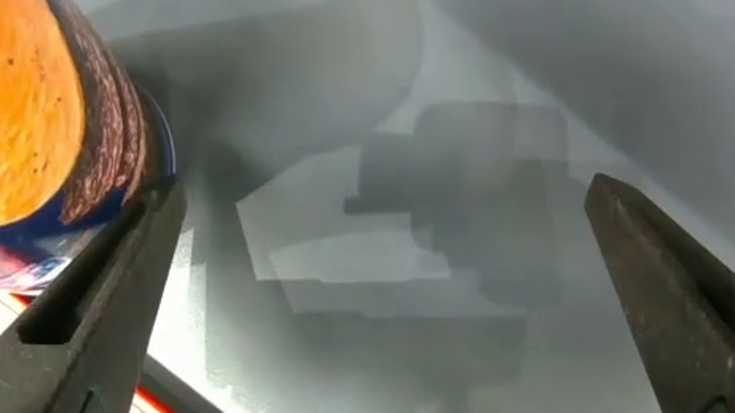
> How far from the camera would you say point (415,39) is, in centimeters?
17.0 cm.
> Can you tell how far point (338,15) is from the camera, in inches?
6.6 in.
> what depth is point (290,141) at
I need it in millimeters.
157 mm.
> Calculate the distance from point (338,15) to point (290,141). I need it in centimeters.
4.5 cm.
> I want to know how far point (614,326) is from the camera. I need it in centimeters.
16.6 cm.
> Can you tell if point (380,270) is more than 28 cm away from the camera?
No.
